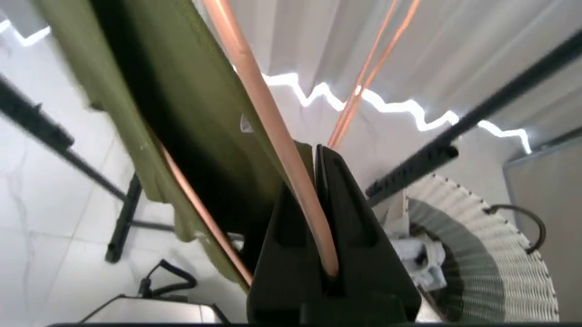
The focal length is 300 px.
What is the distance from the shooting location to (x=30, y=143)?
42.68 inches

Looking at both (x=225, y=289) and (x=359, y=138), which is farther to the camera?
(x=359, y=138)

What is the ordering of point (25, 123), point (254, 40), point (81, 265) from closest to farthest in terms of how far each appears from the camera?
1. point (25, 123)
2. point (81, 265)
3. point (254, 40)

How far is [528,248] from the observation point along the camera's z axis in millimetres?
735

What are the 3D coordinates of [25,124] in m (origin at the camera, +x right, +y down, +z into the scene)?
(-0.484, -0.069, 0.538)

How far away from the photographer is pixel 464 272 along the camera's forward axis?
37.93 inches

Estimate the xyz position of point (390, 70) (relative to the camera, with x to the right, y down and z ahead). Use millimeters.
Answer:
(419, -374, 1192)

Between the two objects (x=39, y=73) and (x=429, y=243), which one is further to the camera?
(x=39, y=73)

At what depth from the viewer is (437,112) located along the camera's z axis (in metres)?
1.361

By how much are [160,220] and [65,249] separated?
0.308 m

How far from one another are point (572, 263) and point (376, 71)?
1050mm

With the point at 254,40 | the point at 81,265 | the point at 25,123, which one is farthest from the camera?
the point at 254,40

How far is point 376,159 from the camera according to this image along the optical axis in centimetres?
127.8

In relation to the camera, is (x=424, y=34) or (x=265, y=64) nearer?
(x=424, y=34)

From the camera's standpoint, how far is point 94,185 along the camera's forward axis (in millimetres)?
1062

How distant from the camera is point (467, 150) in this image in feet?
4.554

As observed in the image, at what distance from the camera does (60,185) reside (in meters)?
1.046

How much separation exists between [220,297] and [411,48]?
1117 millimetres

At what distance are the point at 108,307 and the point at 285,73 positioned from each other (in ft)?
3.439

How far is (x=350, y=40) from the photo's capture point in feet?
3.543

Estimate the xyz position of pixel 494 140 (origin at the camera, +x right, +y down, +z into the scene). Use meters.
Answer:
(1.019, -0.107, 1.430)

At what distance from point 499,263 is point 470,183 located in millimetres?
588

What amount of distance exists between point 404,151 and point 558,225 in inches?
26.22
